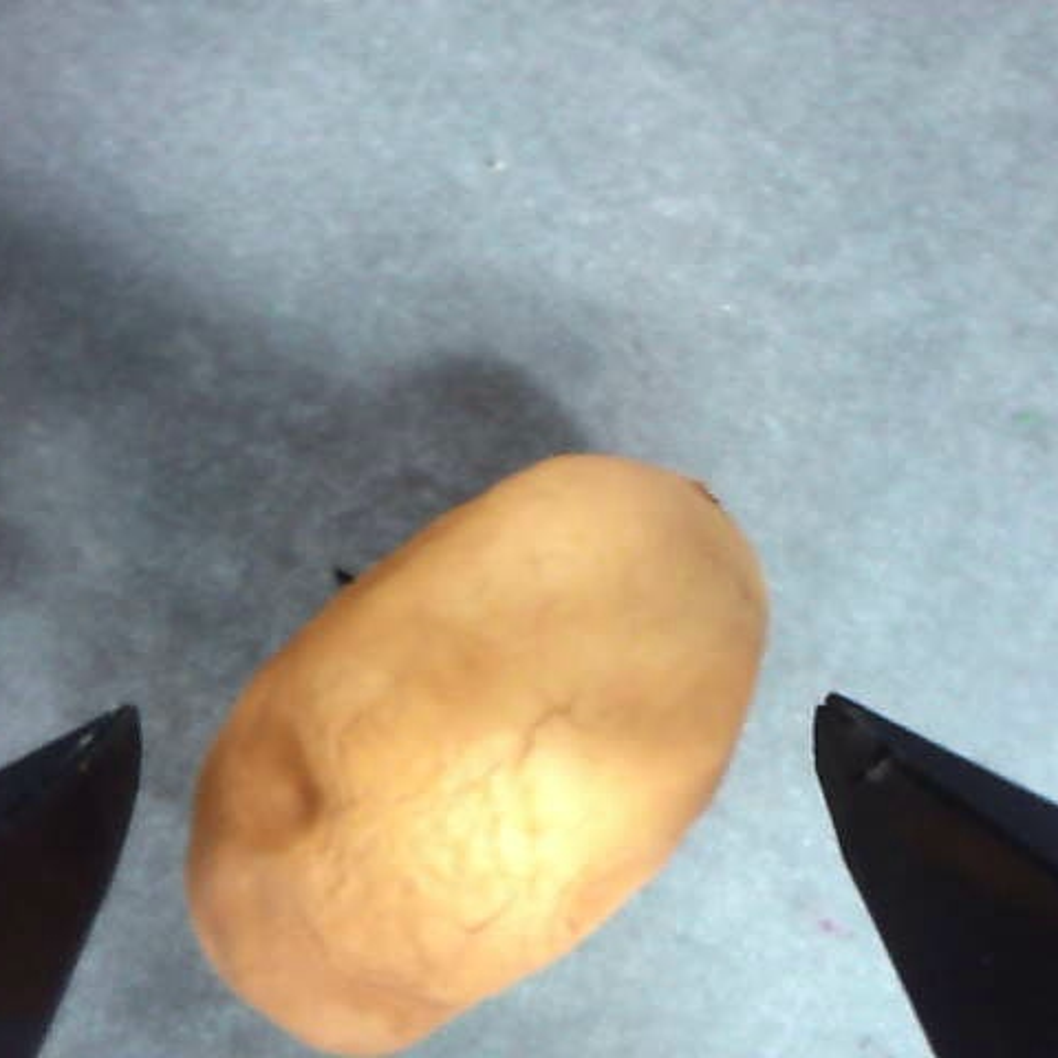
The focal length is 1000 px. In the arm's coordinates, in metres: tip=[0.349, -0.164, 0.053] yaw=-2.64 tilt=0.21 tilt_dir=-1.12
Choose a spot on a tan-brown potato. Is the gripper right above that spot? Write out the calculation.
Tan-brown potato: pixel (488, 750)
Spot straight below the gripper: (481, 733)
Offset right in the image: about 0.001 m
Offset up in the image: about 0.003 m
Image right, in the arm's axes = (cos(yaw), sin(yaw)) = (cos(-2.64), sin(-2.64)) = (-0.877, -0.481)
Image up, in the arm's axes = (-sin(yaw), cos(yaw)) = (0.481, -0.877)
Move = offset right * image right + offset up * image up = 0.001 * (-0.877, -0.481) + 0.003 * (0.481, -0.877) = (0.001, -0.003) m
Goal = tip + move = (0.349, -0.164) + (0.001, -0.003) = (0.350, -0.167) m
Distance to move = sqrt(0.001^2 + (-0.003)^2) = 0.003 m
Lined up (within 0.02 m)? 0.003 < 0.02, so yes
